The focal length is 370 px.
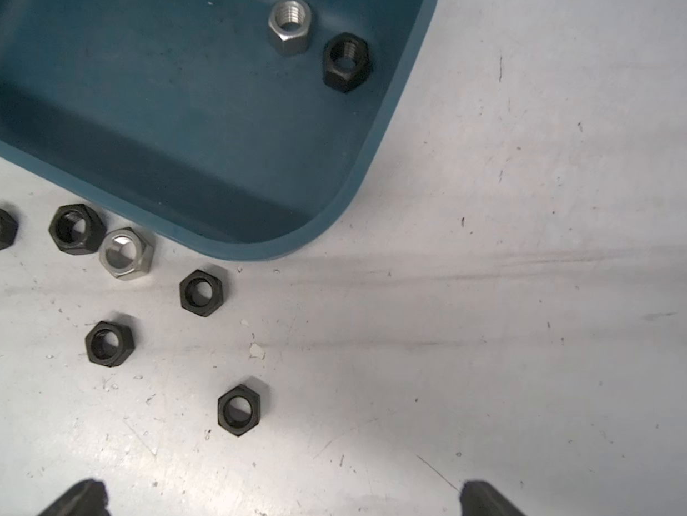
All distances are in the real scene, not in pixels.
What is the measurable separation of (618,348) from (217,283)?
0.208 m

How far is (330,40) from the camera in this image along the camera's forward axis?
0.212 m

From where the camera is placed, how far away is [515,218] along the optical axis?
0.221 m

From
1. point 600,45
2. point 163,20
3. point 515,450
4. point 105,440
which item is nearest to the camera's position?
point 105,440

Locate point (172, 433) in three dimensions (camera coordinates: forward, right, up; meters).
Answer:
(0.179, -0.090, -0.086)

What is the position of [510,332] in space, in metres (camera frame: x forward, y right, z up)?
(0.209, 0.085, -0.037)

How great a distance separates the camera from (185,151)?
0.676 ft

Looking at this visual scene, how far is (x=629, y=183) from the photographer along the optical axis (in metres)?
0.231

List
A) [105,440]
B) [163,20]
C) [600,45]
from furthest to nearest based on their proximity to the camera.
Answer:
[600,45] → [163,20] → [105,440]

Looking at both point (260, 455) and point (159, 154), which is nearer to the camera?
point (260, 455)

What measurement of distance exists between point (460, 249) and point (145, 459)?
0.645 ft

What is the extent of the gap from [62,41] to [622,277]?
34.0 cm

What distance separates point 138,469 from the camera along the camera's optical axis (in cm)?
17.4

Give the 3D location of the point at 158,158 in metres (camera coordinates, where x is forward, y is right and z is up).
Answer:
(0.204, -0.107, 0.053)

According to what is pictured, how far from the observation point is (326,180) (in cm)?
21.2

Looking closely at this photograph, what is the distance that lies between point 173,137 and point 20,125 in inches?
3.65

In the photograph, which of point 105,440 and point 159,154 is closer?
point 105,440

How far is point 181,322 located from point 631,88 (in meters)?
0.276

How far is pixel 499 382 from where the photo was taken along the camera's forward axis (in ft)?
0.667

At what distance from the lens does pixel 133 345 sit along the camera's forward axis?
183 mm

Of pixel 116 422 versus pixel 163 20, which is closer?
pixel 116 422

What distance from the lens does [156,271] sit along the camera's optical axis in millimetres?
195

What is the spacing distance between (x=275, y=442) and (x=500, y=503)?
0.125 meters
